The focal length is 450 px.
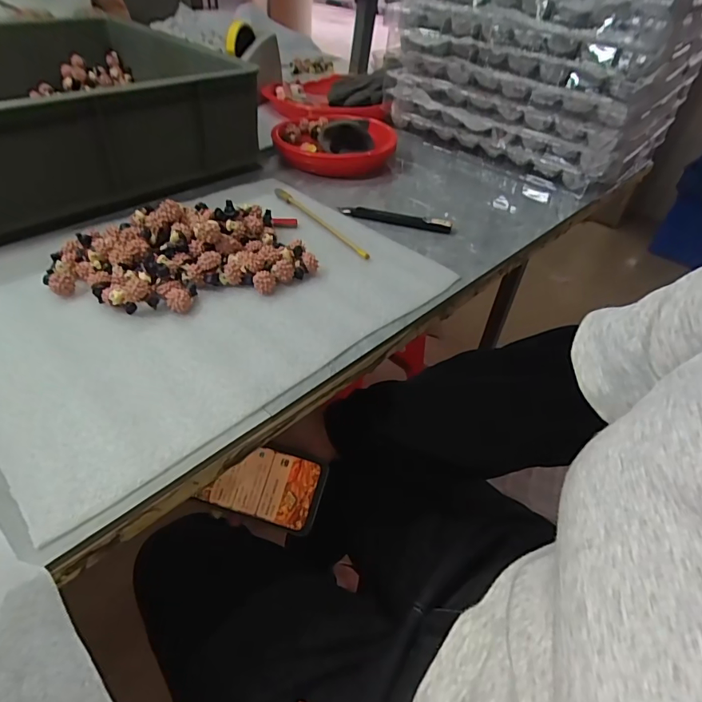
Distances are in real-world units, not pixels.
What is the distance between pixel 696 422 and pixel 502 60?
2.090ft

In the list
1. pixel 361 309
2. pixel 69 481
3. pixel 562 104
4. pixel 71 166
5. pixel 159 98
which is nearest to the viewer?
pixel 69 481

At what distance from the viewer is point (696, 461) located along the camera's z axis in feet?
0.577

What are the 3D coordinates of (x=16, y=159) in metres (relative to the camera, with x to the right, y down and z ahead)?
(-0.336, -0.192, 0.453)

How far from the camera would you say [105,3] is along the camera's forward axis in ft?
4.359

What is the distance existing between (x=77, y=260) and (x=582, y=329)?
433 mm

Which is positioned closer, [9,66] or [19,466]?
[19,466]

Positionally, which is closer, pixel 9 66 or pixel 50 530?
pixel 50 530

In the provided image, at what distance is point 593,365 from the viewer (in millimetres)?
276

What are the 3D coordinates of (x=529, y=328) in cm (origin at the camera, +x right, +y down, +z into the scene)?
(80.5, -10.2, 204.4)

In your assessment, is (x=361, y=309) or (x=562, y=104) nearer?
(x=361, y=309)

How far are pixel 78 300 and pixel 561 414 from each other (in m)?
0.417

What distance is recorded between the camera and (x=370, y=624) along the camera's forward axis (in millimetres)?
385

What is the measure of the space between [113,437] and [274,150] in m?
0.529

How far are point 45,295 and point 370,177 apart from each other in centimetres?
43.5

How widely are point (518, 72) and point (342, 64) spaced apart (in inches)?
29.08

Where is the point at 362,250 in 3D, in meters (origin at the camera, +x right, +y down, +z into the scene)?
(0.012, -0.109, 0.489)

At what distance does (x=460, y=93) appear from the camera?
705 mm

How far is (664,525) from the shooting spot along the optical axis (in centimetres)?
17.3

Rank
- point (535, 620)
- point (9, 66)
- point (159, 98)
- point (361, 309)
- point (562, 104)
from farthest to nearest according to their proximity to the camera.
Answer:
point (9, 66) → point (562, 104) → point (159, 98) → point (361, 309) → point (535, 620)

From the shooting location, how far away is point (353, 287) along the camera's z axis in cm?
44.7

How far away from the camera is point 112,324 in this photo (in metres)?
0.387

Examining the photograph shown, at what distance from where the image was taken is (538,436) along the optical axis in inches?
13.48
